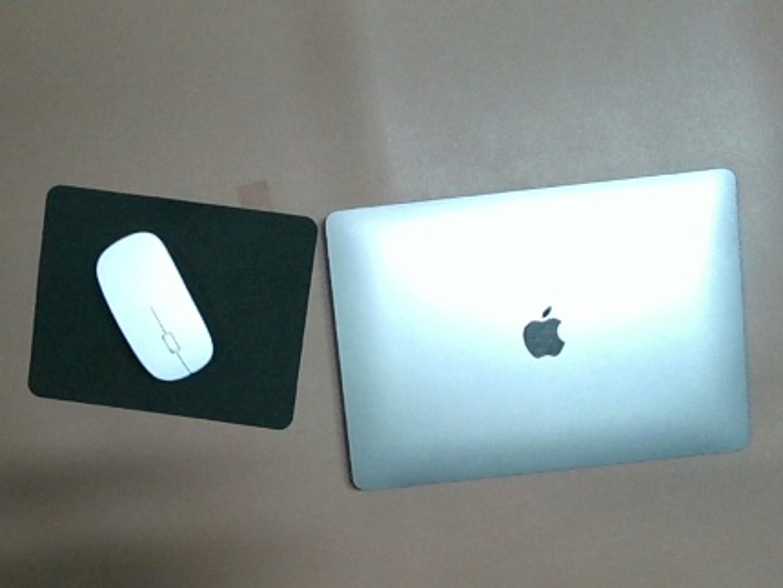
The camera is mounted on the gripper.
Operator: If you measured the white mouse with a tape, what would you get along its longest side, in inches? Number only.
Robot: 4.3
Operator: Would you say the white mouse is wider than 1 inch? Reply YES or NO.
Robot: YES
